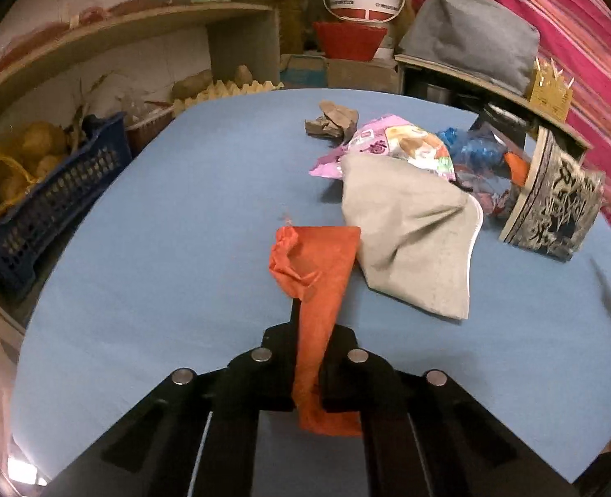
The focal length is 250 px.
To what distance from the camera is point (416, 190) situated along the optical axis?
5.35 inches

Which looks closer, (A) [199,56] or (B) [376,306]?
(B) [376,306]

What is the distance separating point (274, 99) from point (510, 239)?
37.8 centimetres

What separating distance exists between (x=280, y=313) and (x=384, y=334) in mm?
55

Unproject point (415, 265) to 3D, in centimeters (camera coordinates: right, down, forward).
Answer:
(5.9, 0.9, 12.7)

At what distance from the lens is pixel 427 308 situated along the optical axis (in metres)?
0.121

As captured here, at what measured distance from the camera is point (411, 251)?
0.129 meters

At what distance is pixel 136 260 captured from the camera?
154 millimetres

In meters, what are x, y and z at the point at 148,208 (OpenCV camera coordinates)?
(-0.139, -0.035, 0.192)

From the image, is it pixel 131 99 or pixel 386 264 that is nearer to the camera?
pixel 386 264

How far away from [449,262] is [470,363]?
5.8cm

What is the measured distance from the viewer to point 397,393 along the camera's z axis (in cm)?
5.9

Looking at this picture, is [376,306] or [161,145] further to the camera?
[161,145]

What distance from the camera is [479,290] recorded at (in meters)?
0.133

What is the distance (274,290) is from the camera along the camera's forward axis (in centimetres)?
13.9

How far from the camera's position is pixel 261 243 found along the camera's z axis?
162 mm

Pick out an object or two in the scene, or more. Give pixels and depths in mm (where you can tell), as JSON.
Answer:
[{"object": "blue table", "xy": [164, 250], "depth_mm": 159}, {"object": "pink snack packet", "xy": [391, 146], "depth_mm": 168}, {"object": "crumpled brown paper", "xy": [331, 119], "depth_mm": 225}, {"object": "grey bag", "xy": [412, 237], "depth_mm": 130}, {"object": "blue plastic bag", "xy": [473, 146], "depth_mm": 160}, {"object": "orange wrapper", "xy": [317, 278]}]

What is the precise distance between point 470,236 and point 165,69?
81.9 cm
